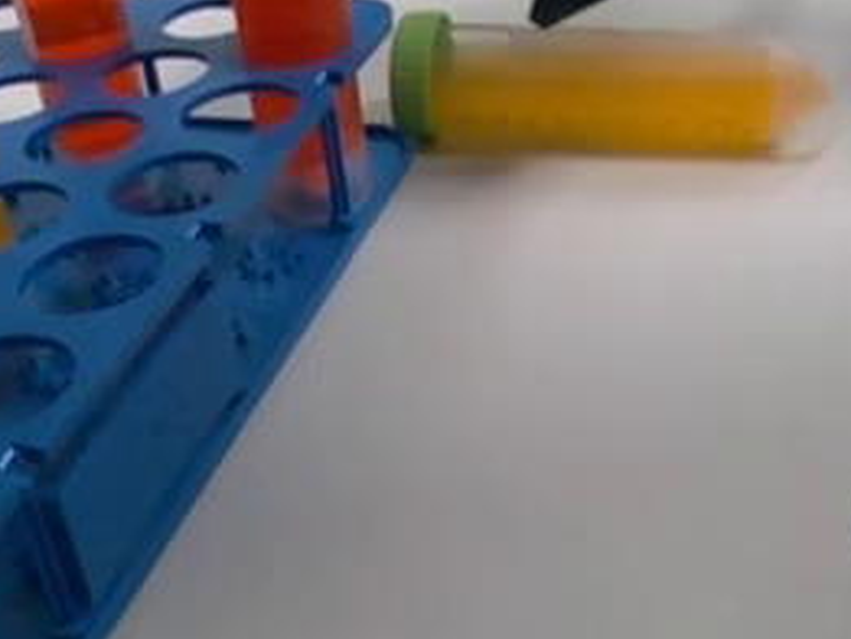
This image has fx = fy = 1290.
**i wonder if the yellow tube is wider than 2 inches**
nope

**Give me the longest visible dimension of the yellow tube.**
4.4 inches

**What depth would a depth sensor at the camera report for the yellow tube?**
13.9 inches

